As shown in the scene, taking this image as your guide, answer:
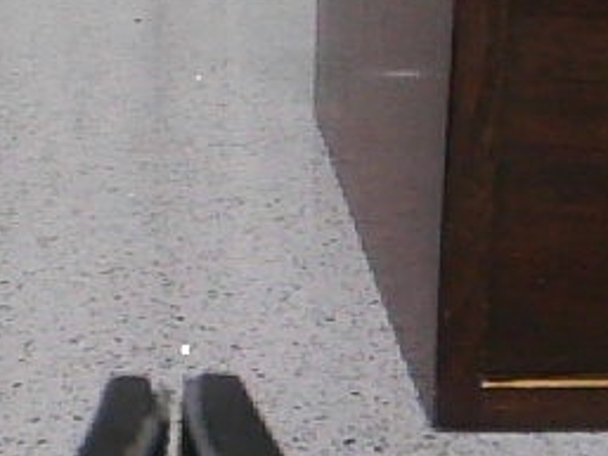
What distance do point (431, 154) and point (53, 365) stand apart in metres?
0.124

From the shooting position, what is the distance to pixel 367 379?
32.9cm

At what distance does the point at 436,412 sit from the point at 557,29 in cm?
10.1

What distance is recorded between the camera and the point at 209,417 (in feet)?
0.335

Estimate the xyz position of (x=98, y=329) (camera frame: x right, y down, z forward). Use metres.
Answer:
(-0.062, 0.031, 0.348)

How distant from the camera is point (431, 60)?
0.283 m

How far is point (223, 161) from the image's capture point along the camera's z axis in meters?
0.477

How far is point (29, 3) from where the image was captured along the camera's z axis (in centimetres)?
72.0

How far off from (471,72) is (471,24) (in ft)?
0.036

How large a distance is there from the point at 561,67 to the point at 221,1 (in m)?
0.484

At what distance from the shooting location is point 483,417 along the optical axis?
12.08 inches

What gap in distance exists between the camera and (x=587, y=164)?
0.281 meters

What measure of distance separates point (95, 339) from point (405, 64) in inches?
4.75

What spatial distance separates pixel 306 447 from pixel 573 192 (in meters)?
0.090

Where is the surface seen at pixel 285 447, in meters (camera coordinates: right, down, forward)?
(-0.005, 0.055, 0.299)

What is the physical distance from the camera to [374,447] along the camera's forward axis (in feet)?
0.984

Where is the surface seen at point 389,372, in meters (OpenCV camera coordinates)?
(0.023, 0.039, 0.332)

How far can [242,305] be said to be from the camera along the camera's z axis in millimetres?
365
